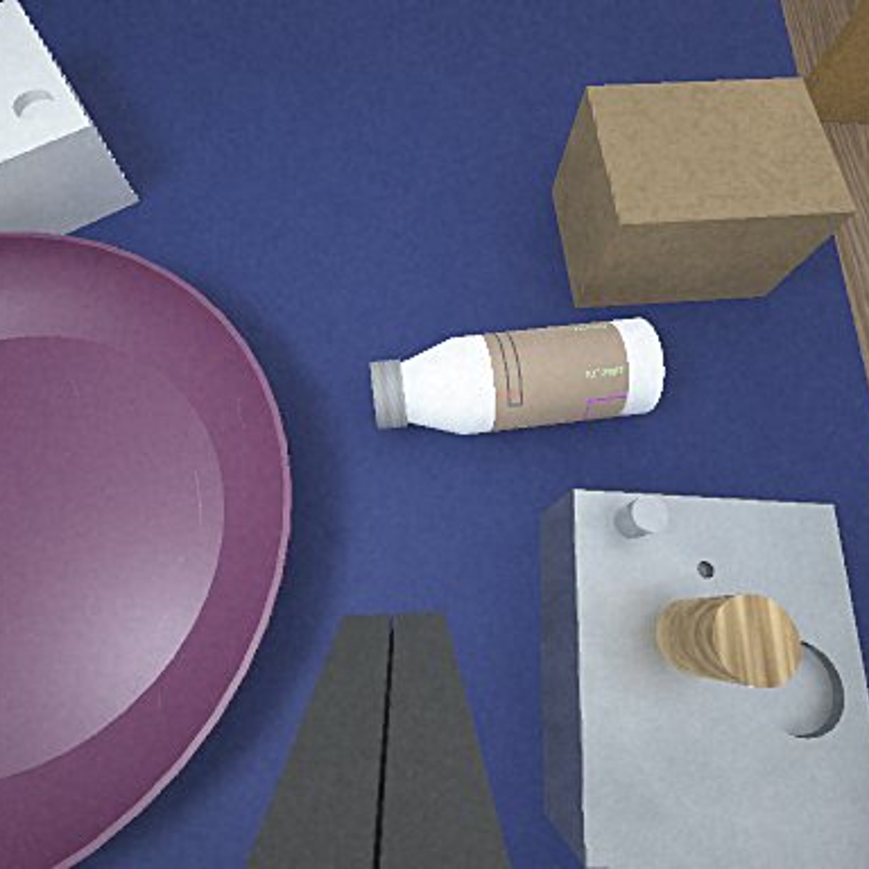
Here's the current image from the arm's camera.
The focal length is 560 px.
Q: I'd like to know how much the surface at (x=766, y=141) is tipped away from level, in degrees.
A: Roughly 0 deg
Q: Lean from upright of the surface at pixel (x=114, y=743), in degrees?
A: Roughly 67 deg
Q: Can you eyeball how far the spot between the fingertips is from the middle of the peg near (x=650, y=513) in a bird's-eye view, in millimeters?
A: Roughly 90 mm
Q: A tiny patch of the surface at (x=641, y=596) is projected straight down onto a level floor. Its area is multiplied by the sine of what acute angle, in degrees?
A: Roughly 90 deg
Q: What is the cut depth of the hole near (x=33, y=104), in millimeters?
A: Roughly 5 mm
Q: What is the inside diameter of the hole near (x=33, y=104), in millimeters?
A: Roughly 19 mm
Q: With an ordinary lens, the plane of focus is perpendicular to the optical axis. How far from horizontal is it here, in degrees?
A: Roughly 19 deg
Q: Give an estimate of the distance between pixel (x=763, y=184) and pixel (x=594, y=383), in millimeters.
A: Roughly 112 mm
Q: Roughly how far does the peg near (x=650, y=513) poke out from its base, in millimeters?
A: Roughly 17 mm
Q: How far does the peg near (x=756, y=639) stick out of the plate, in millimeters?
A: Roughly 37 mm
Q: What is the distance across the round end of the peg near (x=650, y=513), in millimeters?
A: Roughly 12 mm
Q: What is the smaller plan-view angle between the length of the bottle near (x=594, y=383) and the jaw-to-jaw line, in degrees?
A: Roughly 6 deg
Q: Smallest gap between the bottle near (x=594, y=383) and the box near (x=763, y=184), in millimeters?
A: Roughly 23 mm
